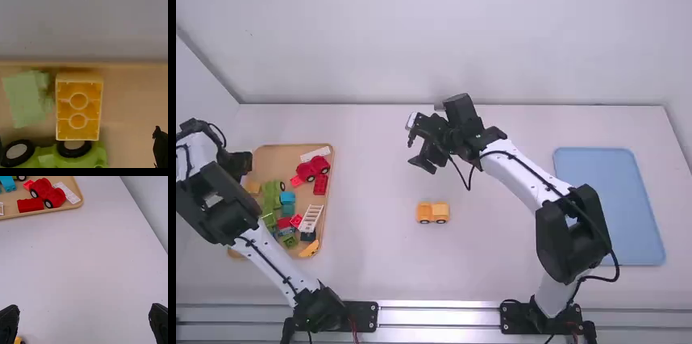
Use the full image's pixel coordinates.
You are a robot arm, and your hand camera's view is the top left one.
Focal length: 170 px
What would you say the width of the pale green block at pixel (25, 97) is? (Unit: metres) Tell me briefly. Probably around 0.029 m.
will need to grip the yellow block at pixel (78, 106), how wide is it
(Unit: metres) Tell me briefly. 0.032 m, roughly.
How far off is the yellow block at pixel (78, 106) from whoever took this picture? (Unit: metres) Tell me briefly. 0.125 m.
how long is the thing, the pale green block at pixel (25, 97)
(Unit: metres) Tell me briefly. Maybe 0.041 m.
